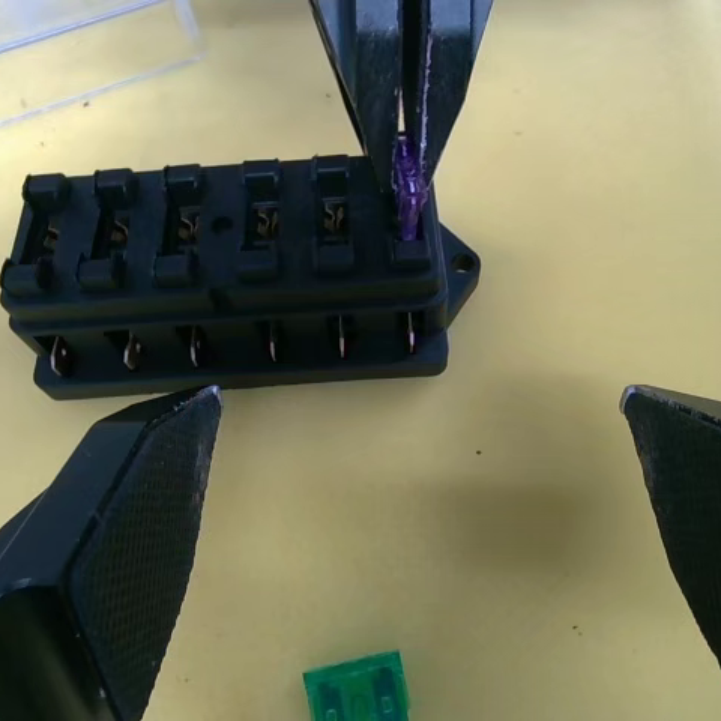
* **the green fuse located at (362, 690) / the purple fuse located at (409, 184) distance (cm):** 8.9
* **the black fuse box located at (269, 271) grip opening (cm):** 4.7
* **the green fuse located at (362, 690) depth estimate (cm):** 9.8
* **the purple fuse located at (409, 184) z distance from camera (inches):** 4.4
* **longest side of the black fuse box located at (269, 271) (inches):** 3.8
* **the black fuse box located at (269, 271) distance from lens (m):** 0.111
